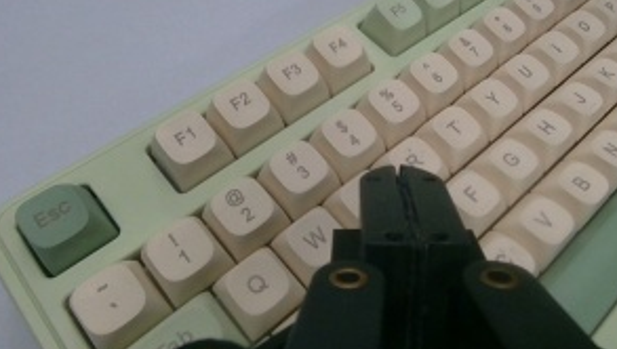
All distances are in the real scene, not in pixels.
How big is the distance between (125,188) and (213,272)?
0.038 m

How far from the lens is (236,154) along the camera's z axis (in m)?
0.141

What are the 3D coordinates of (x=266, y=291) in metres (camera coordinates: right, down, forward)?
(-0.010, 0.029, 0.115)

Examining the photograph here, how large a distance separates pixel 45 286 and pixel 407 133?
10.8 centimetres

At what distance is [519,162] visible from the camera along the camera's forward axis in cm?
13.3

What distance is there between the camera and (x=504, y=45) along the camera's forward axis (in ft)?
0.517

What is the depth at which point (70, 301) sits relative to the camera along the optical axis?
11.1 cm

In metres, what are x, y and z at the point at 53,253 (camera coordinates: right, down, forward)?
(-0.062, 0.020, 0.118)

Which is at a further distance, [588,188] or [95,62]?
[95,62]

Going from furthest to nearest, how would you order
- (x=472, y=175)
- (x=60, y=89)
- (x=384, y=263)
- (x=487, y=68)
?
1. (x=60, y=89)
2. (x=487, y=68)
3. (x=472, y=175)
4. (x=384, y=263)

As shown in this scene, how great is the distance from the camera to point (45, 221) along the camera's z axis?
0.119 m

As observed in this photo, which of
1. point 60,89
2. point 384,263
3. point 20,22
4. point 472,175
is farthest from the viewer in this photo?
point 20,22

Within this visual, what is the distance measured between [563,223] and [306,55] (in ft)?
0.311

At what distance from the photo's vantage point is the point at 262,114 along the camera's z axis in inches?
5.43

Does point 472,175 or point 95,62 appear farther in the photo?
point 95,62

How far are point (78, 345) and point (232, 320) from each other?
0.118 feet

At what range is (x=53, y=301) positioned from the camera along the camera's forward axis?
118mm

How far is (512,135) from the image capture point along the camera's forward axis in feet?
0.465

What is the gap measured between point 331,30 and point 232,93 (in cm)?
4.1

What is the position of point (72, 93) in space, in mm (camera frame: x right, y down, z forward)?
(-95, -33, 195)

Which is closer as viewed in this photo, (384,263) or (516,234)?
(384,263)

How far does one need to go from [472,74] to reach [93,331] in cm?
13.4

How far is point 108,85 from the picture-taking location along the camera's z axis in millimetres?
197
